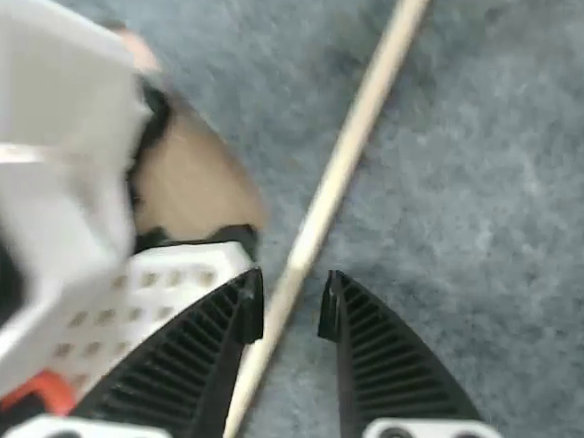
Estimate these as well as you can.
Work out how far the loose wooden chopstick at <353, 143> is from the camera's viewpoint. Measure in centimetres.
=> The depth is 12.2 cm.
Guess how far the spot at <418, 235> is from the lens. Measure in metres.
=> The camera is 0.126 m from the spot at <418, 235>.
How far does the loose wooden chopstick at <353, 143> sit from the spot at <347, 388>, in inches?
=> 2.5 in or so.
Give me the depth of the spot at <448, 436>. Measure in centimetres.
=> Roughly 7.7 cm.
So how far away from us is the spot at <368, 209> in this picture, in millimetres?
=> Depth: 127 mm.
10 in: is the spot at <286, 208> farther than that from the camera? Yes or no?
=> no
